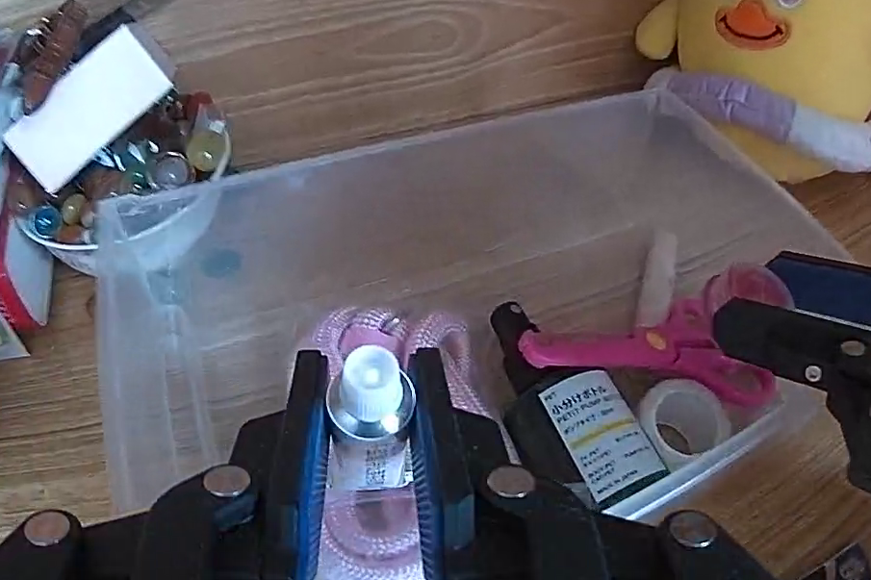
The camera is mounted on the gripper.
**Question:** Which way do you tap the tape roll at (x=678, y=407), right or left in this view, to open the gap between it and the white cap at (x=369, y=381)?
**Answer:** Right

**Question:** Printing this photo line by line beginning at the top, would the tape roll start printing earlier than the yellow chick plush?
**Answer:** No

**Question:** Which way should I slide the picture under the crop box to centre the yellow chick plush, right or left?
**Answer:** Left

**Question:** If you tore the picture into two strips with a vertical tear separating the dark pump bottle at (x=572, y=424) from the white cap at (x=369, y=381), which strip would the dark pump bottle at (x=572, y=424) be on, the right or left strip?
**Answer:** Right

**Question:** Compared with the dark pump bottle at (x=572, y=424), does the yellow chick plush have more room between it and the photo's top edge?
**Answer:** No

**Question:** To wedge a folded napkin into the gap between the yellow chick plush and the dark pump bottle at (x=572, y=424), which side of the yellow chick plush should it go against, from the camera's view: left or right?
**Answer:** Left

